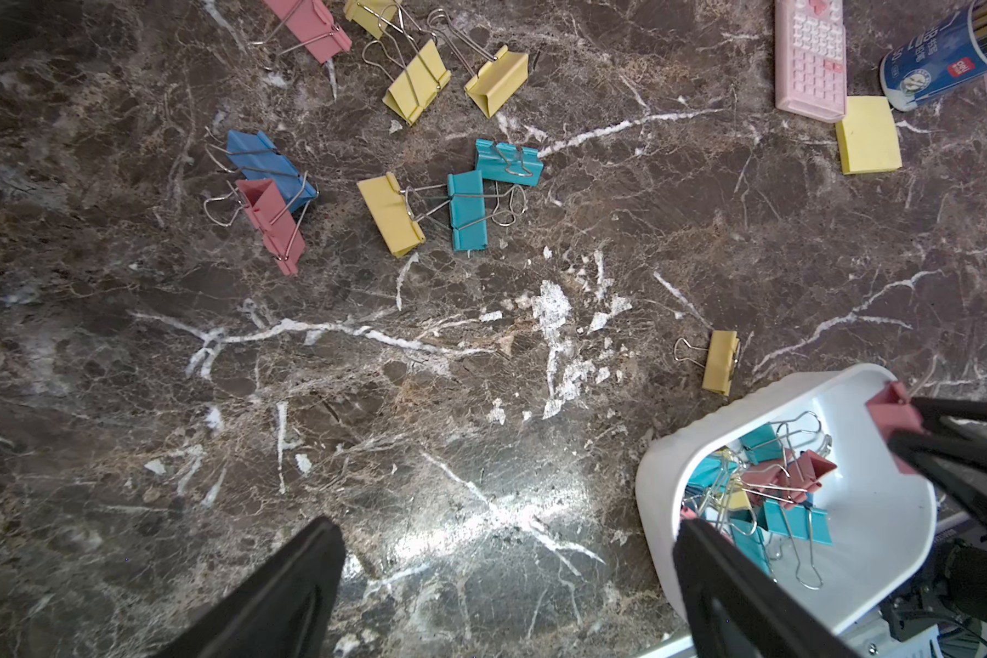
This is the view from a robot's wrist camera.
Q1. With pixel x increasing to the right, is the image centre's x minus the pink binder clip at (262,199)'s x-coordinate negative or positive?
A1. positive

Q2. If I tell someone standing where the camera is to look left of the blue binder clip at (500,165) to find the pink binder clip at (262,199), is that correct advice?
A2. yes

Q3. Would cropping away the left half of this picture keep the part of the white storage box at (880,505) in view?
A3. yes

